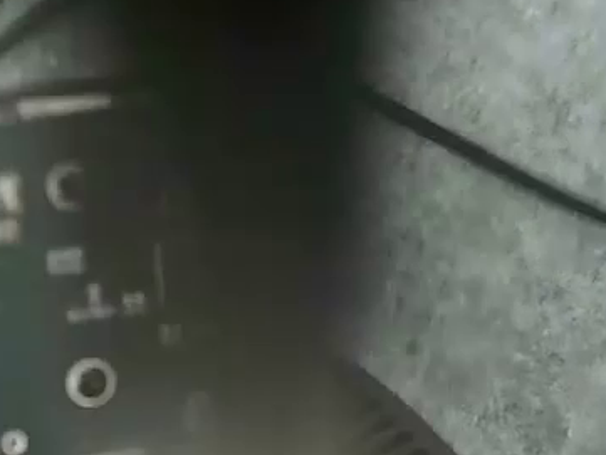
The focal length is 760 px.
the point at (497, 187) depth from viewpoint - 24 centimetres
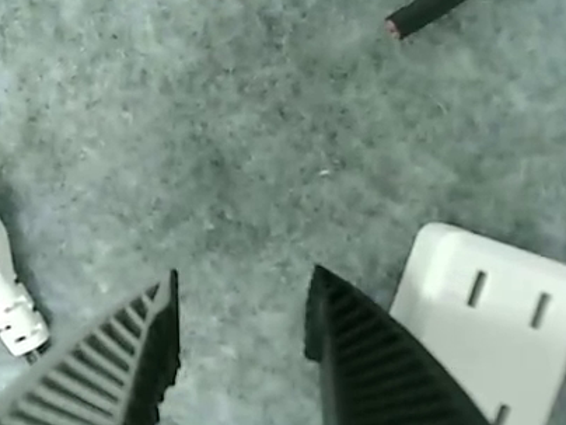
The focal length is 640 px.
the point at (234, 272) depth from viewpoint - 13 centimetres
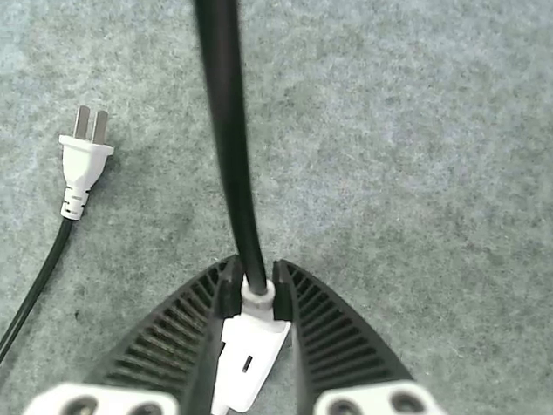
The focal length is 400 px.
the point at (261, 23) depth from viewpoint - 23 centimetres
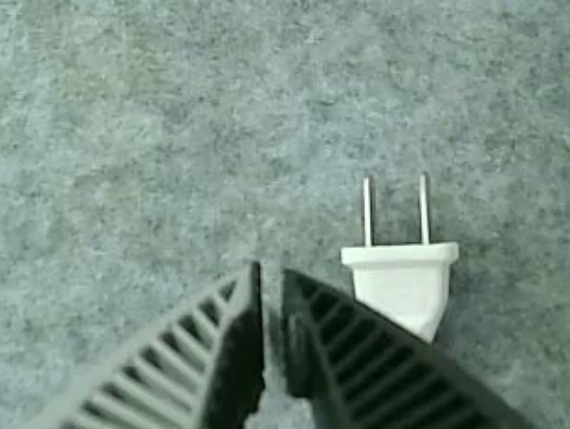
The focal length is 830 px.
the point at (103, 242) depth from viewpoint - 18 centimetres
